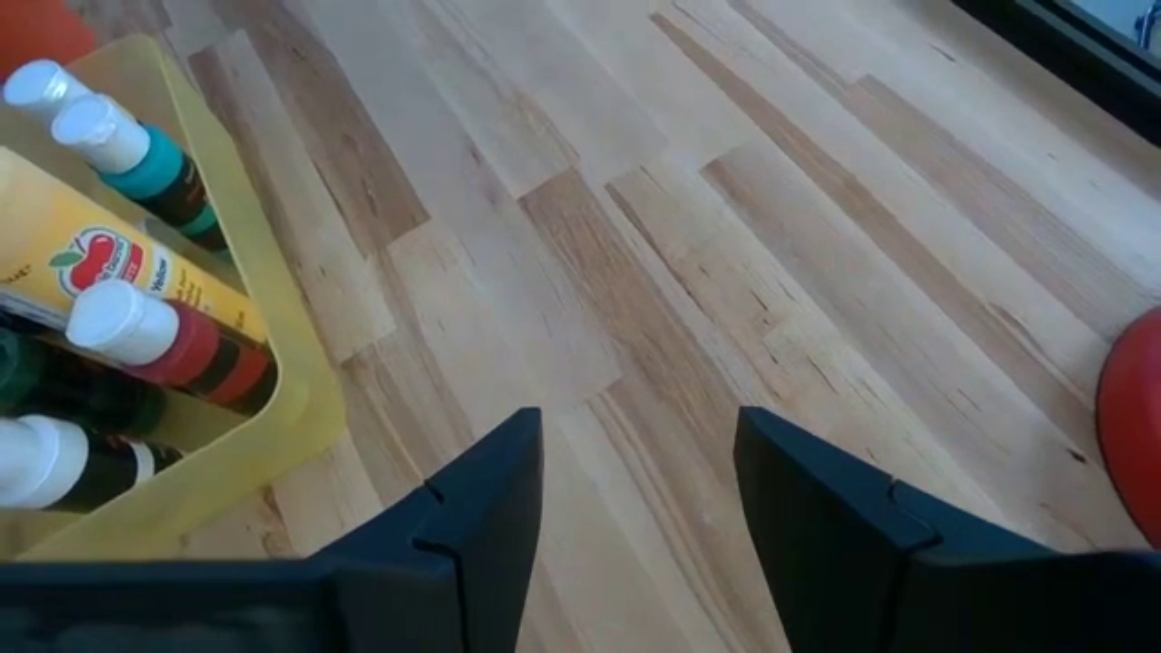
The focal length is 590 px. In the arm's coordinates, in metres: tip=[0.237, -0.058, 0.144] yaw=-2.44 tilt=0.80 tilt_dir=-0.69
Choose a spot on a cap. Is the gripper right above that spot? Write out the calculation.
Cap: pixel (122, 323)
Going straight down, the gripper lands at: (683, 518)
Error right in the picture: about -0.189 m
Error up in the picture: about 0.058 m
Picture right, in the arm's axes = (cos(yaw), sin(yaw)) = (cos(-2.44), sin(-2.44)) = (-0.764, -0.645)
Picture up, in the arm's axes = (-sin(yaw), cos(yaw)) = (0.645, -0.764)
Move = error right * picture right + error up * picture up = -0.189 * (-0.764, -0.645) + 0.058 * (0.645, -0.764) = (0.182, 0.078) m
New position = tip + move = (0.237, -0.058) + (0.182, 0.078) = (0.419, 0.020) m
Length of the move = sqrt(0.182^2 + 0.078^2) = 0.198 m
Lined up (within 0.02 m)? 0.198 >= 0.02, so no
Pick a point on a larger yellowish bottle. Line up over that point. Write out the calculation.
Larger yellowish bottle: pixel (69, 247)
Going straight down, the gripper lands at: (683, 518)
Error right in the picture: about -0.206 m
Error up in the picture: about 0.083 m
Picture right, in the arm's axes = (cos(yaw), sin(yaw)) = (cos(-2.44), sin(-2.44)) = (-0.764, -0.645)
Picture up, in the arm's axes = (-sin(yaw), cos(yaw)) = (0.645, -0.764)
Move = error right * picture right + error up * picture up = -0.206 * (-0.764, -0.645) + 0.083 * (0.645, -0.764) = (0.211, 0.069) m
New position = tip + move = (0.237, -0.058) + (0.211, 0.069) = (0.448, 0.011) m
Length of the move = sqrt(0.211^2 + 0.069^2) = 0.222 m
Lined up already (within 0.02 m)? 0.222 >= 0.02, so no
